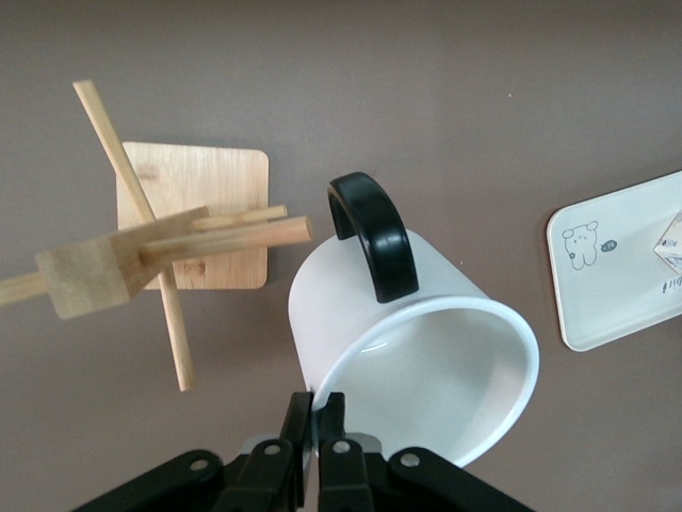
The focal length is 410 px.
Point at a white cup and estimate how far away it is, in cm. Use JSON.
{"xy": [426, 341], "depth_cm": 22.8}
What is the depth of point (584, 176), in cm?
57.2
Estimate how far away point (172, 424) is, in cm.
50.4
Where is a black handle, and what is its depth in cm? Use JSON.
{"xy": [373, 235], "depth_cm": 13.7}
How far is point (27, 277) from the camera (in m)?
0.161
